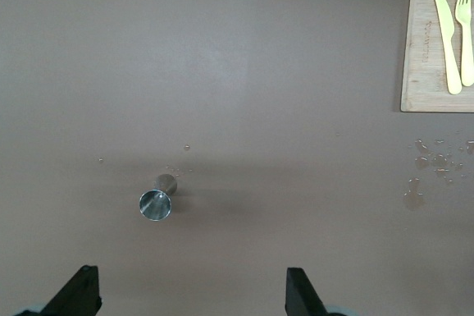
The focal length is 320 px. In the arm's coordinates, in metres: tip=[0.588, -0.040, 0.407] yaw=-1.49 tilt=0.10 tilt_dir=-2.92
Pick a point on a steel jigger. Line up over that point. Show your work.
Steel jigger: pixel (158, 200)
Going straight down, the gripper lands at: (205, 145)
Gap right in the picture ≈ -0.071 m
Gap up in the picture ≈ -0.066 m
Picture right, in the arm's axes = (cos(yaw), sin(yaw)) = (cos(-1.49), sin(-1.49)) = (0.081, -0.997)
Picture up, in the arm's axes = (-sin(yaw), cos(yaw)) = (0.997, 0.081)
Move = gap right × picture right + gap up × picture up = -0.071 × (0.081, -0.997) + (-0.066) × (0.997, 0.081) = (-0.072, 0.065) m
New position = tip + move = (0.588, -0.040) + (-0.072, 0.065) = (0.516, 0.025) m
Length of the move = √((-0.072)² + 0.065²) = 0.097 m
Lined up before moving (within 0.02 m)? 0.097 ≥ 0.02, so no
